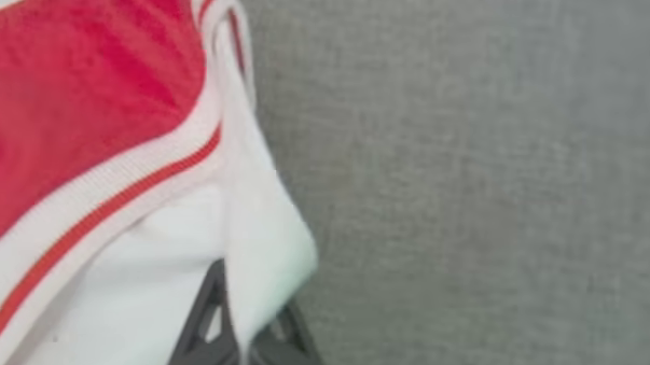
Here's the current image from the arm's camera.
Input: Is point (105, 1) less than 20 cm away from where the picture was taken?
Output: yes
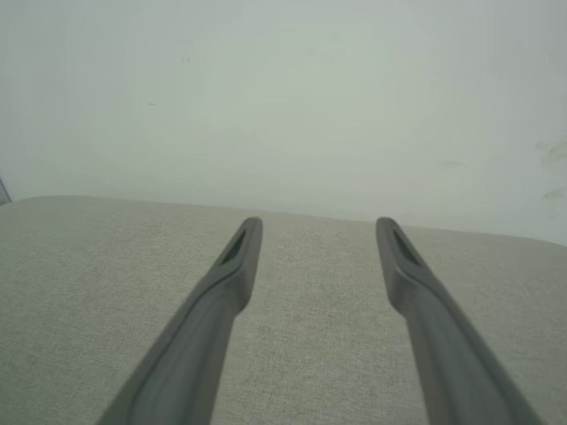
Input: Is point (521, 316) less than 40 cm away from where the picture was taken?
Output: yes
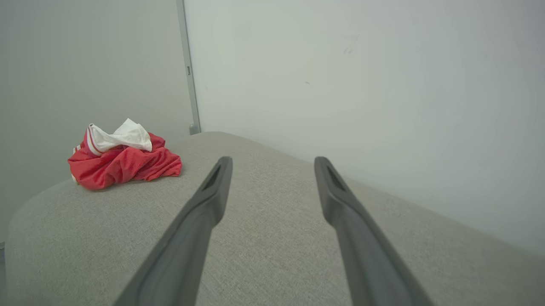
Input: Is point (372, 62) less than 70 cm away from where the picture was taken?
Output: yes
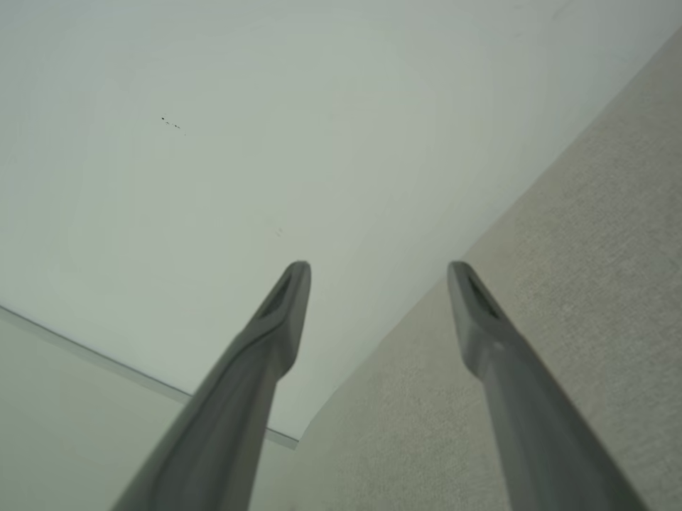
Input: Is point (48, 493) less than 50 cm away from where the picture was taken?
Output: no
